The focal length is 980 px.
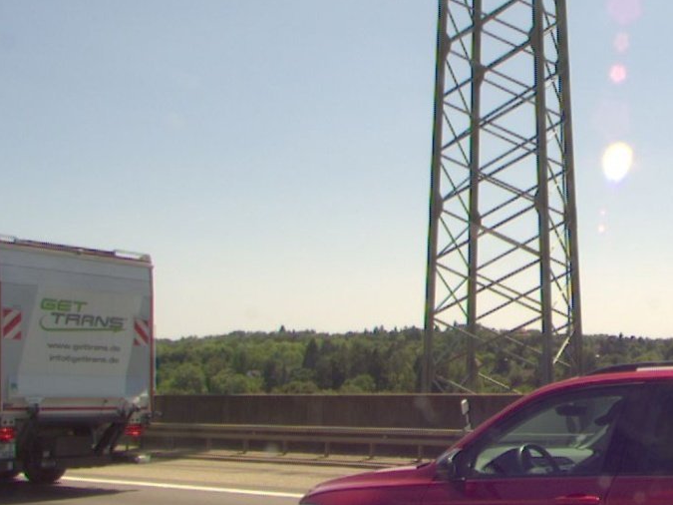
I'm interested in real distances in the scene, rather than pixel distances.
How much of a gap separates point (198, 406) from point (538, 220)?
2434 centimetres

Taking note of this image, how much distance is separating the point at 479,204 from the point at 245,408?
102 ft

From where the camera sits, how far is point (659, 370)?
4.44 metres

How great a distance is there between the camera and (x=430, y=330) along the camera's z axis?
4818cm

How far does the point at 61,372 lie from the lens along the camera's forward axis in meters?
15.9

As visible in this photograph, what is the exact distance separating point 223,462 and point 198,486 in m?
5.07

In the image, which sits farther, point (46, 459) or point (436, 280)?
point (436, 280)

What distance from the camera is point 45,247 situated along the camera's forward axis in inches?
632

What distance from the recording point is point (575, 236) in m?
51.1

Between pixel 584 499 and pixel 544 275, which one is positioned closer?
pixel 584 499

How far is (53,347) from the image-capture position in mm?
15854

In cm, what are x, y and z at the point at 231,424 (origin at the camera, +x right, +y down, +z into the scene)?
(-235, 384, 2364)

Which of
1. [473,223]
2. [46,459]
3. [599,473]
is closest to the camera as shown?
[599,473]

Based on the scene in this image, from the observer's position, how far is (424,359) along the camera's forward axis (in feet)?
158

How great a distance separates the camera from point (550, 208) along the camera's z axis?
152 feet

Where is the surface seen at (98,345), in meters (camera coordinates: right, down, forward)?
(-3.54, 1.43, 16.38)

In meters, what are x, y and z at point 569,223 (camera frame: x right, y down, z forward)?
(12.24, -1.65, 51.24)

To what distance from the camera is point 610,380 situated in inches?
178

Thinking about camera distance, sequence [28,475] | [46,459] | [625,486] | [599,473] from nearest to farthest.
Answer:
1. [625,486]
2. [599,473]
3. [46,459]
4. [28,475]

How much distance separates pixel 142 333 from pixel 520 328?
103 feet

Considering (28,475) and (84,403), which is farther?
(28,475)

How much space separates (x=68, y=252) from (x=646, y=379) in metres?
12.9

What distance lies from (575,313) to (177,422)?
30577 millimetres
